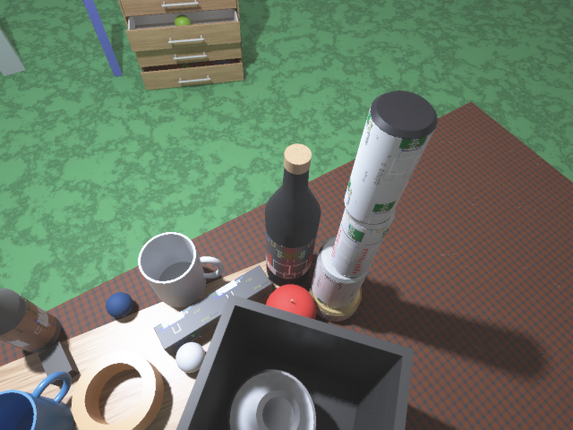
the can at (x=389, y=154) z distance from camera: 30.1cm
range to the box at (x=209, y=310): 58.2cm
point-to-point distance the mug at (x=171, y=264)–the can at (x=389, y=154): 47.5cm
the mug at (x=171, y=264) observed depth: 65.8cm
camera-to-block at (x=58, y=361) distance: 54.9cm
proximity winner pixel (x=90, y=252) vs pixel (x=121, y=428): pixel (x=121, y=428)
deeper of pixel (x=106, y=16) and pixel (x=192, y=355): pixel (x=106, y=16)
